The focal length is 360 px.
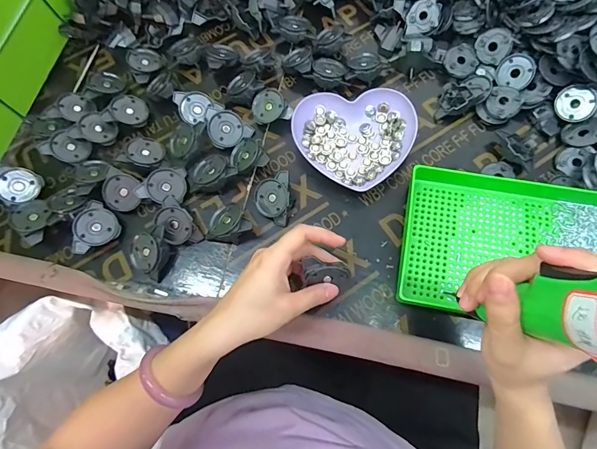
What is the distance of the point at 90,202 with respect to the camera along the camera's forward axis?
0.43 meters

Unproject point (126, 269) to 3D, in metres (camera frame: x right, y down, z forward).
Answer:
(-0.194, 0.051, 0.423)

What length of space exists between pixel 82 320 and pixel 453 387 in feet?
1.91

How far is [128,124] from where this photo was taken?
468mm

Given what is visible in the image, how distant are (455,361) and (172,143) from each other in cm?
40.4

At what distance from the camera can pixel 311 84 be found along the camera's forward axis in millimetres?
481

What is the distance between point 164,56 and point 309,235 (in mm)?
350

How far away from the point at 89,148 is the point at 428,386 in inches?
21.32

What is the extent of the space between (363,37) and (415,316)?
0.38 meters

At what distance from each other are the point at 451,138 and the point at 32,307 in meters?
0.64

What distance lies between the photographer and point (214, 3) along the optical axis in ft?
1.66

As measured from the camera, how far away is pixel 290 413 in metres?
0.43

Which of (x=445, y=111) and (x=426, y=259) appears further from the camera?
(x=445, y=111)

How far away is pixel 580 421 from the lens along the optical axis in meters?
0.86

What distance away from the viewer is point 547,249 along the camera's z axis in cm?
20.7

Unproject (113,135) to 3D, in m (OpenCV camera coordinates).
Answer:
(-0.233, -0.113, 0.468)

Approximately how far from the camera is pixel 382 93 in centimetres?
43.8

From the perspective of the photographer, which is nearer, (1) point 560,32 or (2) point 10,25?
(1) point 560,32

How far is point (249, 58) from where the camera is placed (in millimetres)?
481

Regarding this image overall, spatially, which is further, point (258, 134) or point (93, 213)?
point (258, 134)

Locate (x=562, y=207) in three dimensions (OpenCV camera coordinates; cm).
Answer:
(29.2, -1.9, 38.2)
